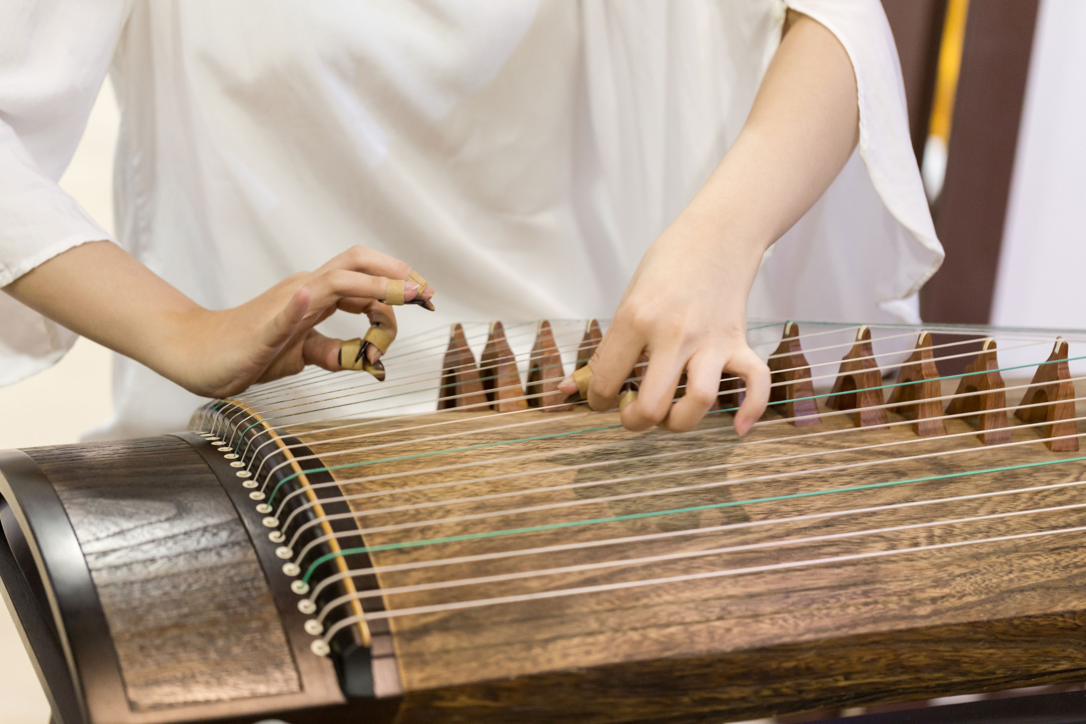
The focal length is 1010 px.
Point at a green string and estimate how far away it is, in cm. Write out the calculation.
Pixel: (444, 450)
Opposite edges: (271, 489), (617, 424)
Apparent size = √((617 − 271)² + (489 − 424)²) = 352 px
Actual size ≈ 25.0 cm
Depth = focal length × actual size ÷ apparent size = 1010 × 25.0 ÷ 352 = 71.7 cm
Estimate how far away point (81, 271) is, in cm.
85.8
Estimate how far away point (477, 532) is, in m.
0.61
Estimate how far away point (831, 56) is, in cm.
91.6
